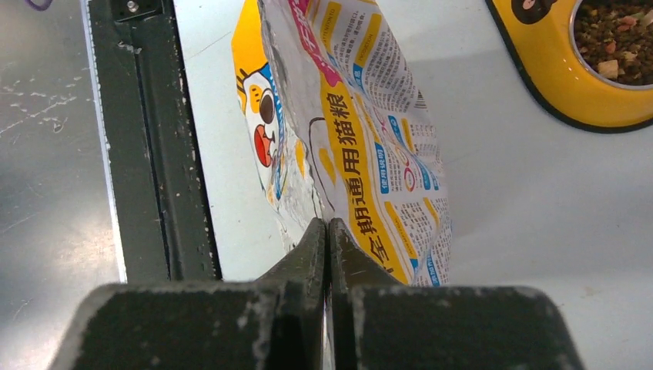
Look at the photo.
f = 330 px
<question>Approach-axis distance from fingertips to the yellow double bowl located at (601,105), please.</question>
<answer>~0.233 m</answer>
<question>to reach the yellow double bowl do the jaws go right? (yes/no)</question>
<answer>yes</answer>
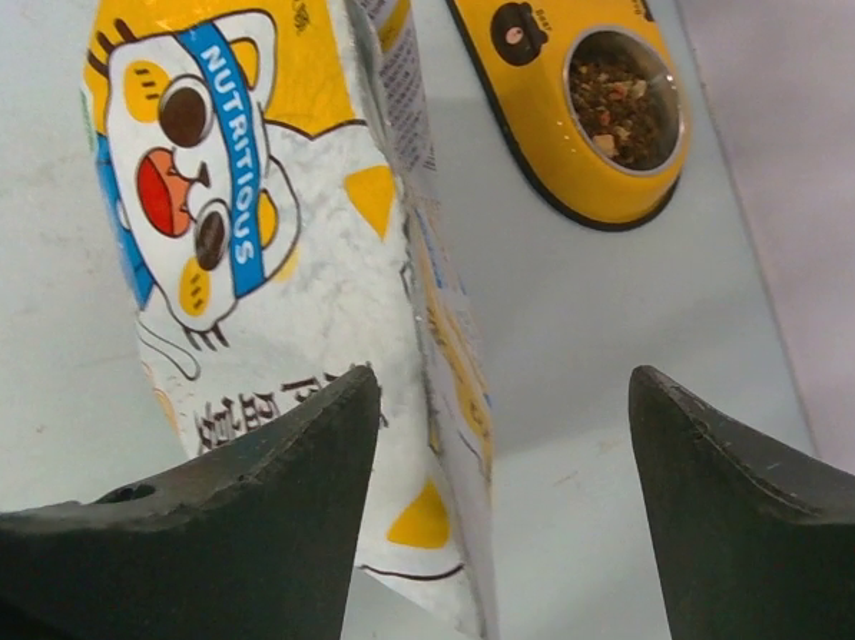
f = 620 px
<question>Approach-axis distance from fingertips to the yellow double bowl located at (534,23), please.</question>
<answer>~0.417 m</answer>
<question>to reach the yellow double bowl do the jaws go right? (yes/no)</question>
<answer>yes</answer>
